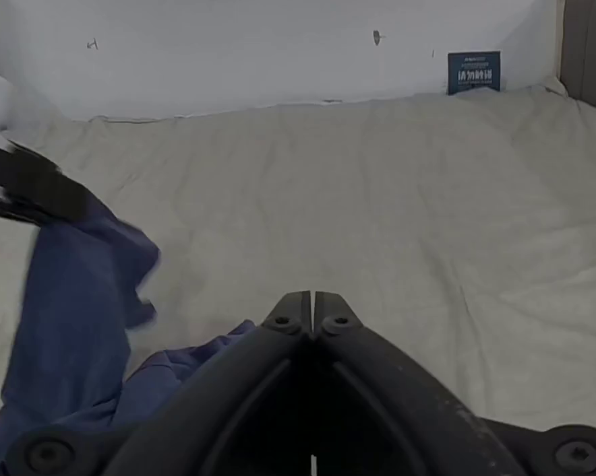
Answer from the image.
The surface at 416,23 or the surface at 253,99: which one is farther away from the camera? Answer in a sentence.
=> The surface at 253,99 is deeper.
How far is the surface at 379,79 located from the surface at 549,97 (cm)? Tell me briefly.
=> approx 52 centimeters
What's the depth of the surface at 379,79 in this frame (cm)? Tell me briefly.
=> Roughly 107 centimeters.
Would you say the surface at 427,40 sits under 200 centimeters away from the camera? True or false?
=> true
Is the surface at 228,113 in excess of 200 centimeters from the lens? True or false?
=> false
